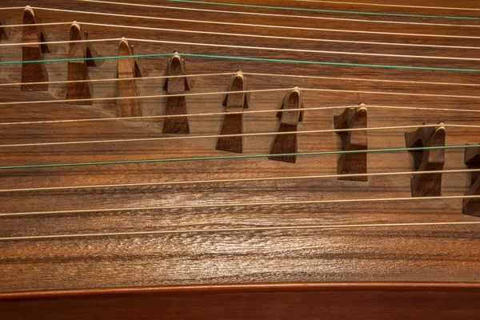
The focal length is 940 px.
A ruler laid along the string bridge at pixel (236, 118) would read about 55 mm.
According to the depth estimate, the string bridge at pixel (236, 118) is 631 mm from the camera.
